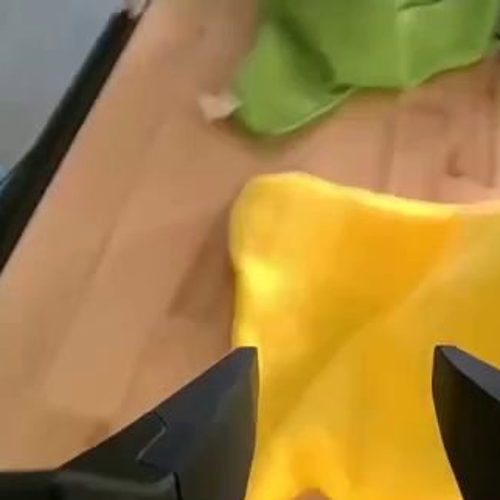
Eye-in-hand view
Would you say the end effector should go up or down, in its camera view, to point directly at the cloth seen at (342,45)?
That's a move up.
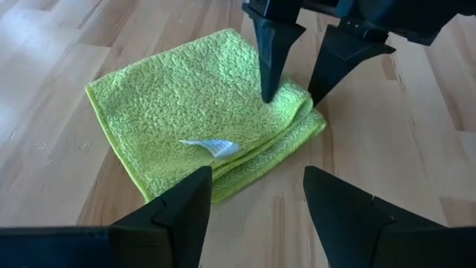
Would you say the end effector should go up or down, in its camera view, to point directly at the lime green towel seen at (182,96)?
That's a move up.
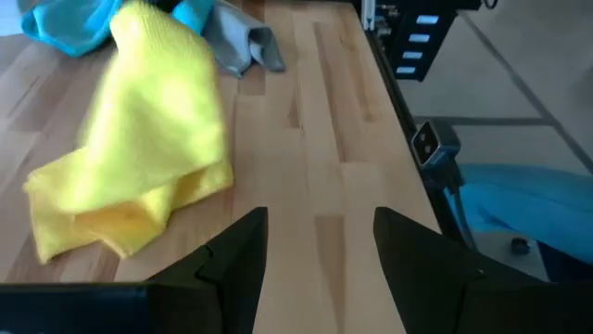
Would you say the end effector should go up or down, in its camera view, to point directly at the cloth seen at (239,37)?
That's a move up.
